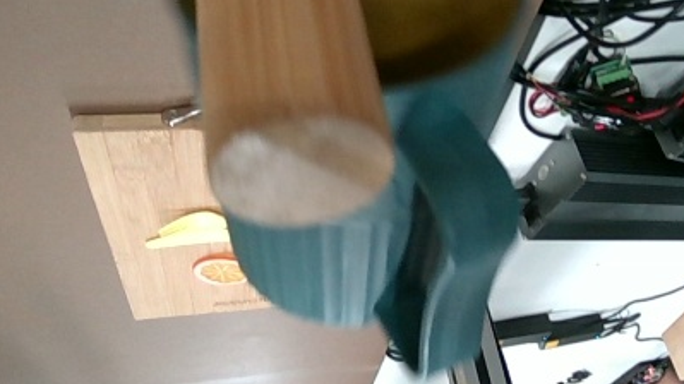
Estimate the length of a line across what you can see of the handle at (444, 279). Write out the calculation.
True span ≈ 5.0 cm
Edge pixels: (433, 372), (465, 115)
Span in pixels = √((465 - 433)² + (372 - 115)²) = 259 px
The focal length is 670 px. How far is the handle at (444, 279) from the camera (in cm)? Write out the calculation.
Depth = focal length × true span / span in pixels = 670 × 5.0 / 259 = 12.9 cm
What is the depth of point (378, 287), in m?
0.12
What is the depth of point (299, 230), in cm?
9.4
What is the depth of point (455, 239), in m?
0.11
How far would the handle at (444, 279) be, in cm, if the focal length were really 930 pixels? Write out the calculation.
Depth = focal length × true span / span in pixels = 930 × 5.0 / 259 = 18.0 cm
